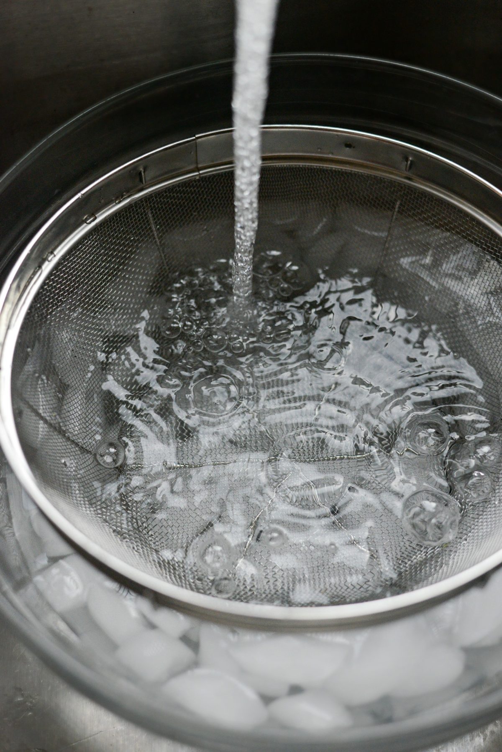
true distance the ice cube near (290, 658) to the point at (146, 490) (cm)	12.8
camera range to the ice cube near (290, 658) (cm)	43.7
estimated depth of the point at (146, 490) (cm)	52.6
